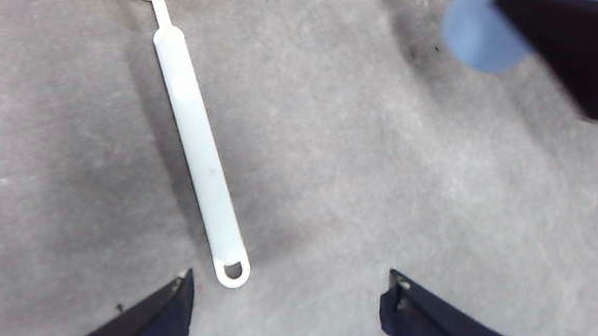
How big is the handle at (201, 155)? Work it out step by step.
Physical span ≈ 17.3 cm
Edge pixels: (167, 25), (237, 287)
Span in pixels = √((237 - 167)² + (287 - 25)²) = 271 px
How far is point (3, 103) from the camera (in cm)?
27.0
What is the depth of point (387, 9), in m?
0.37
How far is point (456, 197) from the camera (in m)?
0.33
